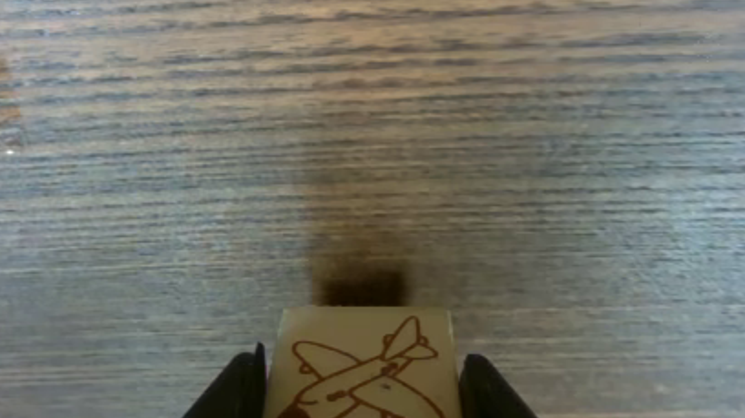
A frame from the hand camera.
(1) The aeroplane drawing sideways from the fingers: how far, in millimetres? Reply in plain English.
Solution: 8 mm left, approximately.
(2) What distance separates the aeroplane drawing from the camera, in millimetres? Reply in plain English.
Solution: 81 mm.
